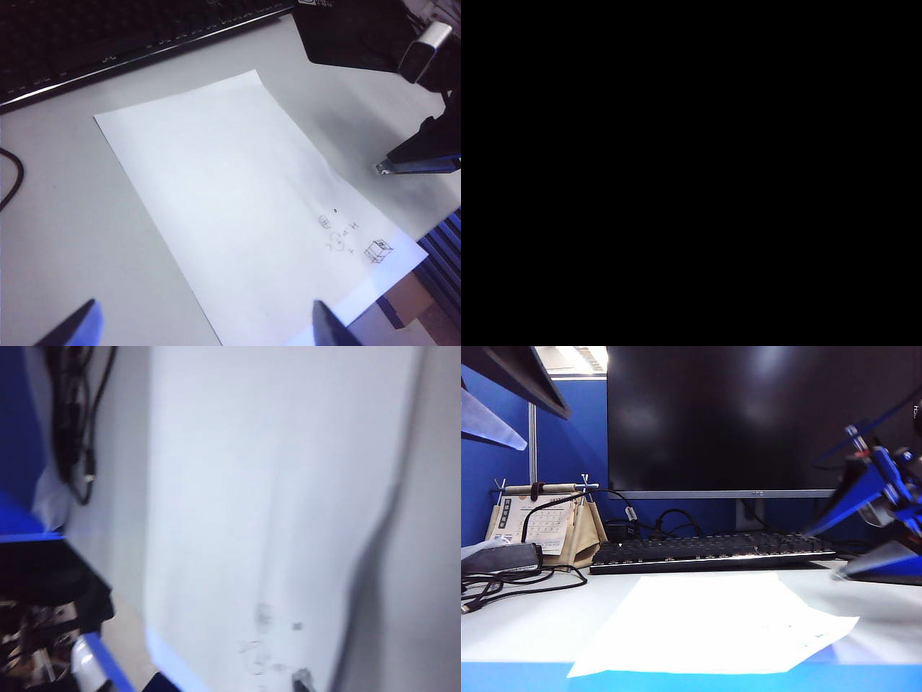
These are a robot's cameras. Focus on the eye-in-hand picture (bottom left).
The in-plane displacement between the gripper axis and the paper located at (259, 508) amounts to 1.7 centimeters to the right and 0.1 centimeters up.
For the fingertips to be even with the paper located at (259, 508), the arm must advance 10.0 centimeters.
